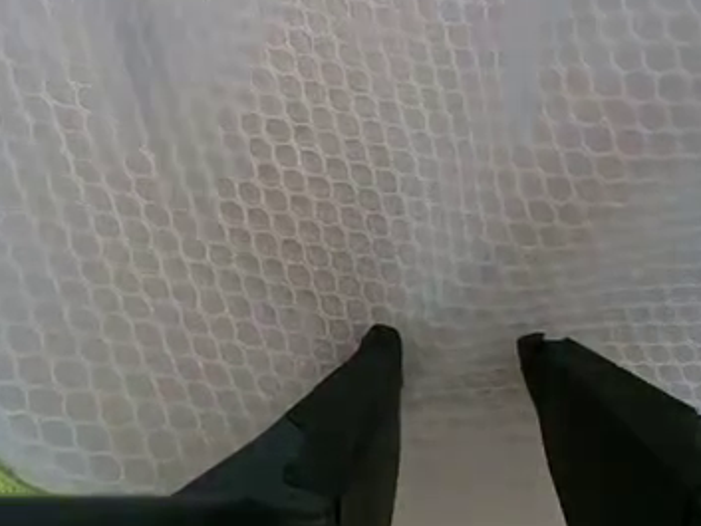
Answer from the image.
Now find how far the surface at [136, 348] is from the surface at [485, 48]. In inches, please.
3.0
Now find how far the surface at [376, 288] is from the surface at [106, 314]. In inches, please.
1.7
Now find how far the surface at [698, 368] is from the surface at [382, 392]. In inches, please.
2.6
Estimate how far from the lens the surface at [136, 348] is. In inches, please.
4.3
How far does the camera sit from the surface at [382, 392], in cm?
8.3
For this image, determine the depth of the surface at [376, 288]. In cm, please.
11.1
